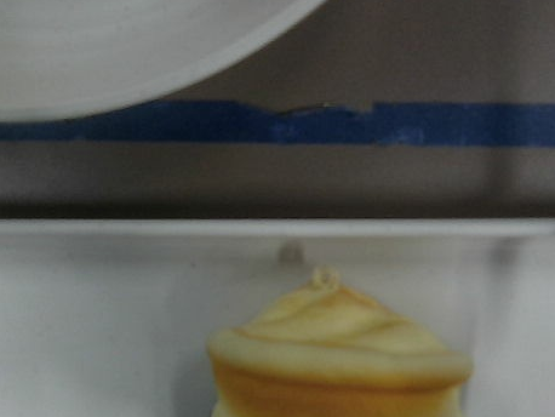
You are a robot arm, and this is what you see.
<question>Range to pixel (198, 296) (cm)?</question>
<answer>Roughly 14.3 centimetres.</answer>
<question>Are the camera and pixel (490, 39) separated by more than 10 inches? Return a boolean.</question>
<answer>False</answer>
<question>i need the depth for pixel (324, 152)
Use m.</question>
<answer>Roughly 0.135 metres.</answer>
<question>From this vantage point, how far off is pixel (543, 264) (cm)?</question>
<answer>Roughly 13.4 centimetres.</answer>
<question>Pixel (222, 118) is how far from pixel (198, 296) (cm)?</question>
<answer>Roughly 4.5 centimetres.</answer>
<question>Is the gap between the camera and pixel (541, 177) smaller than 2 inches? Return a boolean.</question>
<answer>False</answer>
